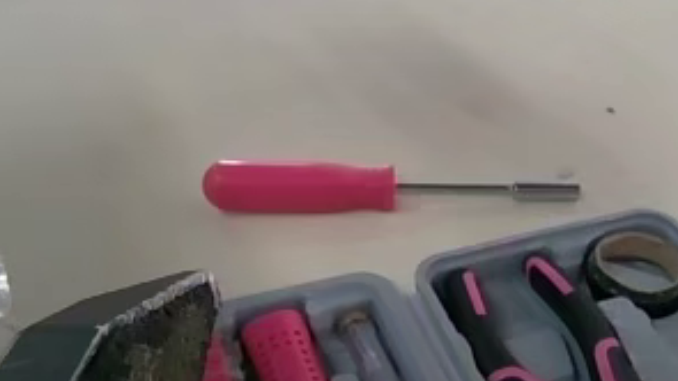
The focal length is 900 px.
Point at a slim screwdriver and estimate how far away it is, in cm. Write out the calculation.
Pixel: (237, 187)
Edges: (203, 187), (580, 187)
Span in pixels = 580 - 203 = 377 px
Real span: about 17.7 cm
Depth = focal length * real span / span in pixels = 900 * 17.7 / 377 = 42.3 cm
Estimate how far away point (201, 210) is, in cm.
42.1
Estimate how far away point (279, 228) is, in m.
0.413
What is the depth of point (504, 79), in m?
0.538
